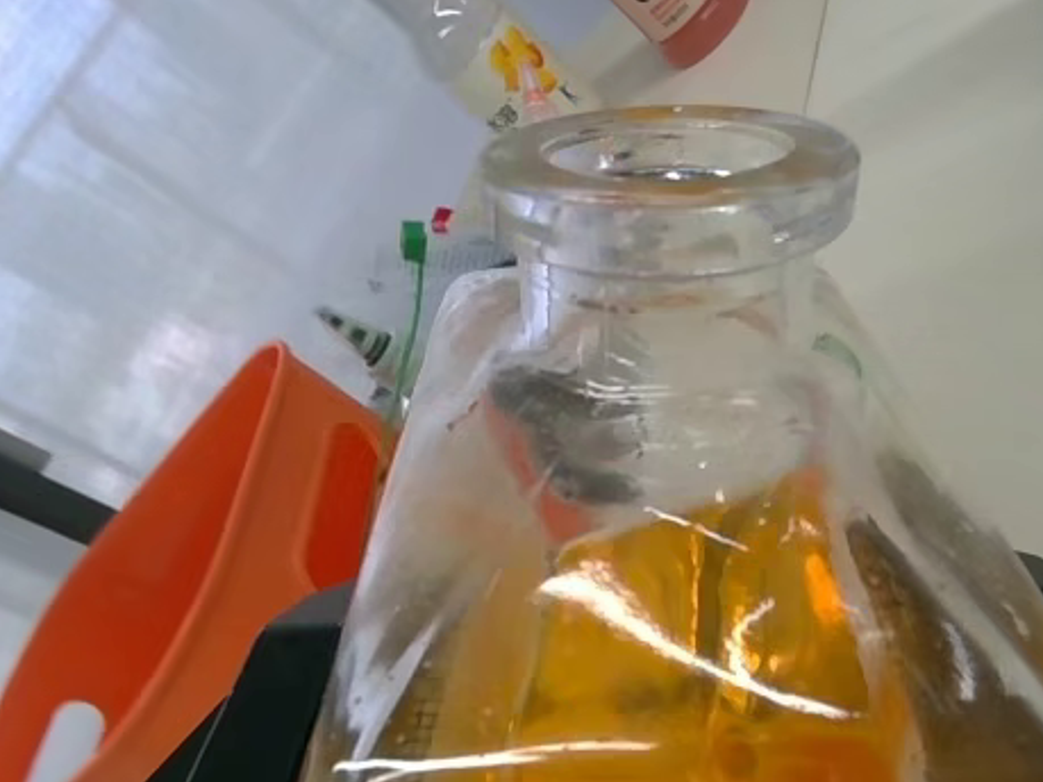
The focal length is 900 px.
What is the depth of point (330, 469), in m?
0.305
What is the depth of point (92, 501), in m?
0.623
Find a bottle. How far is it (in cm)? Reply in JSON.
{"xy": [473, 46], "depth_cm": 51.8}
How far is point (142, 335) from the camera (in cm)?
70.9
